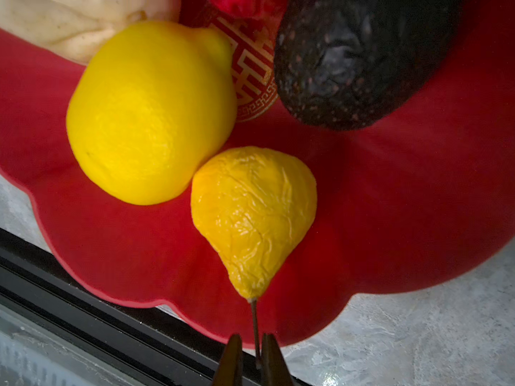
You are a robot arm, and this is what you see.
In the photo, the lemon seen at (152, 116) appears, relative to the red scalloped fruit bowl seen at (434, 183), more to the left.
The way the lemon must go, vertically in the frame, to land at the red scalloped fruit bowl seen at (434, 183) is down.
